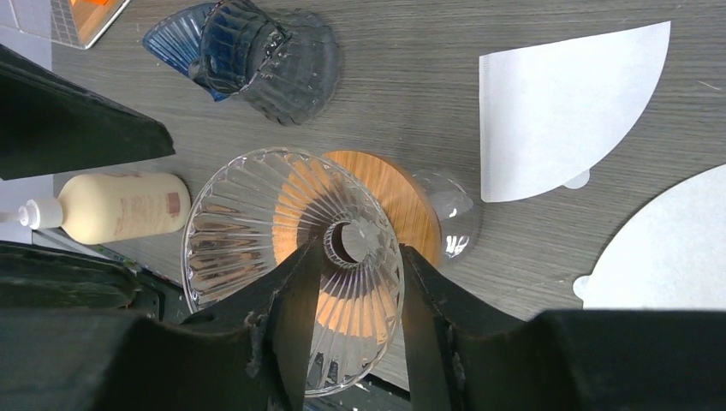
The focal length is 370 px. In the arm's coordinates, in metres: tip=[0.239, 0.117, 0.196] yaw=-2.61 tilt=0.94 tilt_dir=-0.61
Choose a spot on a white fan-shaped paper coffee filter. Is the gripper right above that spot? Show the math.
White fan-shaped paper coffee filter: pixel (566, 90)
Spot straight below the gripper: (470, 216)
Offset right in the image ≈ 0.068 m
Offset up in the image ≈ 0.094 m
Image right, in the arm's axes = (cos(yaw), sin(yaw)) = (cos(-2.61), sin(-2.61)) = (-0.862, -0.507)
Image up, in the arm's axes = (-sin(yaw), cos(yaw)) = (0.507, -0.862)
Move = offset right × image right + offset up × image up = 0.068 × (-0.862, -0.507) + 0.094 × (0.507, -0.862) = (-0.011, -0.116) m
Target = tip + move = (0.239, 0.117) + (-0.011, -0.116) = (0.228, 0.001) m
Length of the move = √((-0.011)² + (-0.116)²) = 0.117 m
Lined up (within 0.02 m)? 0.117 ≥ 0.02, so no
